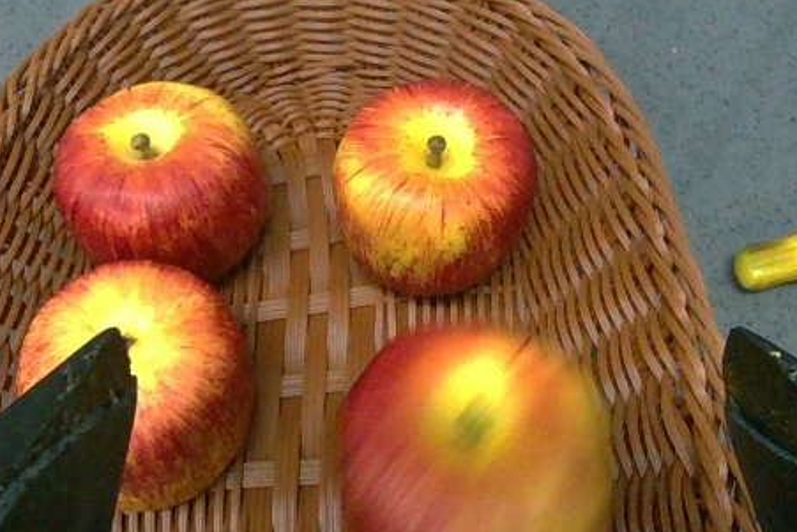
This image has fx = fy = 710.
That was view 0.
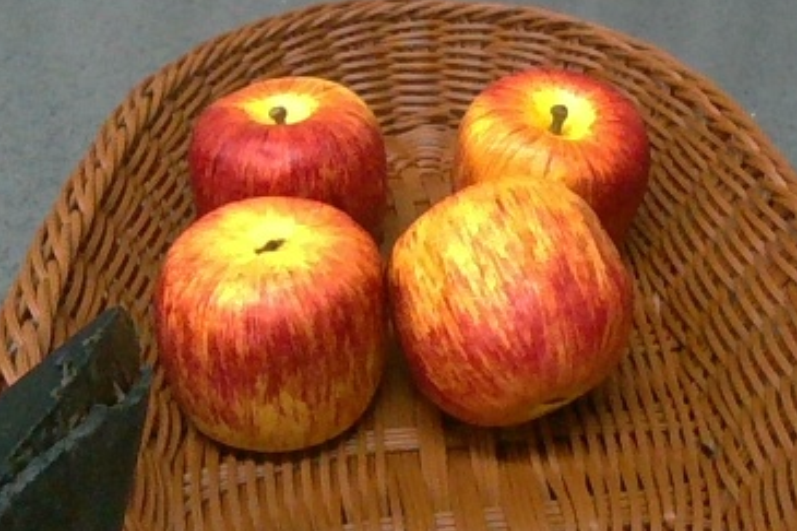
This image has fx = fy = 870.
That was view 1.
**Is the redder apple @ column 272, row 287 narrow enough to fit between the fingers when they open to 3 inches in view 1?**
Yes

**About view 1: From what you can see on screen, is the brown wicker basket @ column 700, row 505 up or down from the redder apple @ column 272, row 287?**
down

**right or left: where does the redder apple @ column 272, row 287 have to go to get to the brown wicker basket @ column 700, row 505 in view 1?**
right

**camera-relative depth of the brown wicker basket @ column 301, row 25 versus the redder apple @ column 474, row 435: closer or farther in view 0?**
farther

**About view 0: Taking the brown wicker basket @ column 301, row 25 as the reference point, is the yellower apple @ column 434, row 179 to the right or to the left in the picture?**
right

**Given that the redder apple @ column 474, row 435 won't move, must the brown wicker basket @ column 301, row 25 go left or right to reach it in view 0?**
right

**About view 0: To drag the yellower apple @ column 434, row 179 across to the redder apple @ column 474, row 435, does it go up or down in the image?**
down

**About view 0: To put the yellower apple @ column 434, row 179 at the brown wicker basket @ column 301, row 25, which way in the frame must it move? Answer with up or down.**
up

